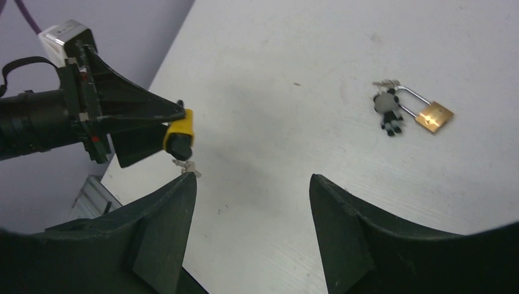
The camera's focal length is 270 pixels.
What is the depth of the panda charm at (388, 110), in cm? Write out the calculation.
Physical span ≈ 5.3 cm
Endpoints: (382, 92), (397, 133)
Span in the image = √((397 − 382)² + (133 − 92)²) = 44 px
Distance from the camera = focal length × physical span ÷ span in the image = 270 × 5.3 ÷ 44 = 32.5 cm
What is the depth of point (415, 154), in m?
0.307
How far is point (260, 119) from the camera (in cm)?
44.2
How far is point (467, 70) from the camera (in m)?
0.306
